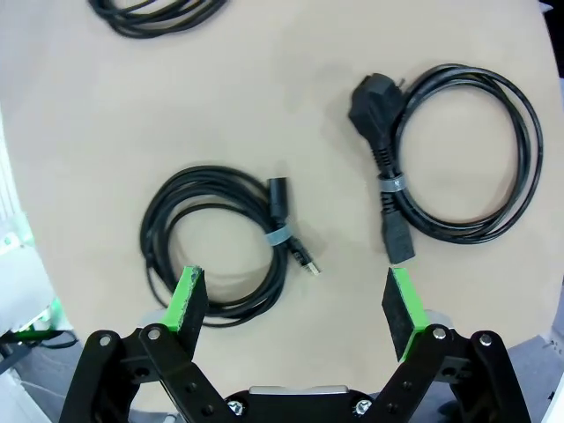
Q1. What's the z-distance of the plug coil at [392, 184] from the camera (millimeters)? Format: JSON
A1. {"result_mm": 230}

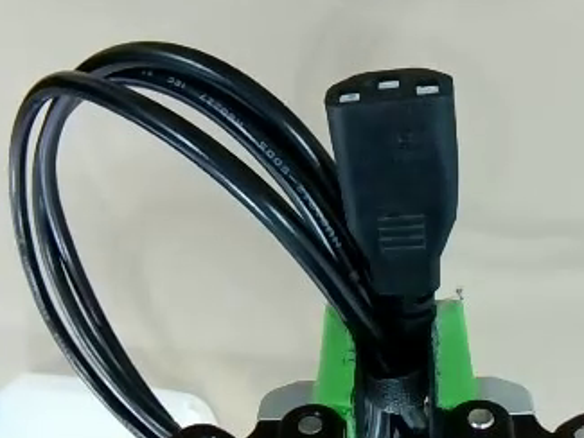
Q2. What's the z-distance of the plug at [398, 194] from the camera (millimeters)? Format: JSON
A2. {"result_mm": 123}

